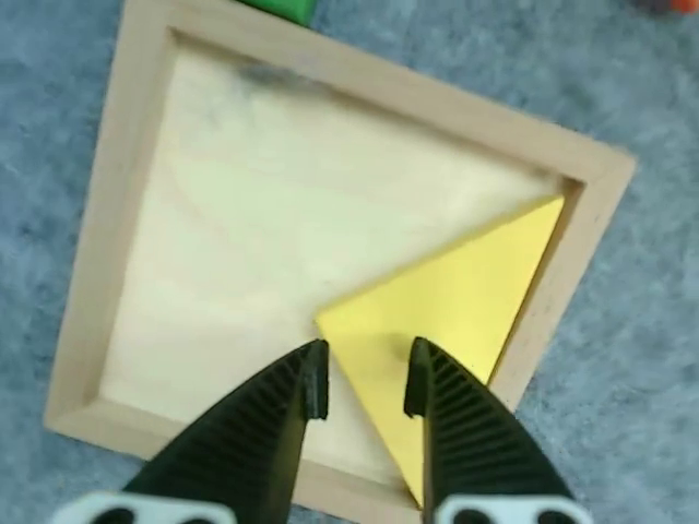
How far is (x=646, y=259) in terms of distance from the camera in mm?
132

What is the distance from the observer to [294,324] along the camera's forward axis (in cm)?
13.7

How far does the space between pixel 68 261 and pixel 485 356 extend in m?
0.116

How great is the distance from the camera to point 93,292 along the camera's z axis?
129mm

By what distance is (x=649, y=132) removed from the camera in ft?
0.405

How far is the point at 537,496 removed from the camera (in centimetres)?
7.7

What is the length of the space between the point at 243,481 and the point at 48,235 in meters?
0.095

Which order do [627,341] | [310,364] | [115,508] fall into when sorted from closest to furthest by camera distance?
[115,508], [310,364], [627,341]

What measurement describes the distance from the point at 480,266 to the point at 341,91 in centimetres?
5.4

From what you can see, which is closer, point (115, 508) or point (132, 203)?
point (115, 508)

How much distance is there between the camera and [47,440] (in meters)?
0.150

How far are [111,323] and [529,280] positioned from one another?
0.368 ft

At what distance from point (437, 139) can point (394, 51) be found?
0.076ft

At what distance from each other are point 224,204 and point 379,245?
42 millimetres

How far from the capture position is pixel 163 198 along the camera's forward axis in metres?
0.128

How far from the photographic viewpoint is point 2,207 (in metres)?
0.132

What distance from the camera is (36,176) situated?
0.129 metres

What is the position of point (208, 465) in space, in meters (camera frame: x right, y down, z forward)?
(-0.026, 0.034, 0.082)

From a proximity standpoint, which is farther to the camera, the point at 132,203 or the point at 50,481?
the point at 50,481

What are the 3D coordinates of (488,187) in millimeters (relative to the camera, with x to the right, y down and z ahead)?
(32, -19, 126)

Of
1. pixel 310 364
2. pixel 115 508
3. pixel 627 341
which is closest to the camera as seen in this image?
pixel 115 508

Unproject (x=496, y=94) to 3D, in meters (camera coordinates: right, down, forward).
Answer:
(0.033, -0.041, 0.122)
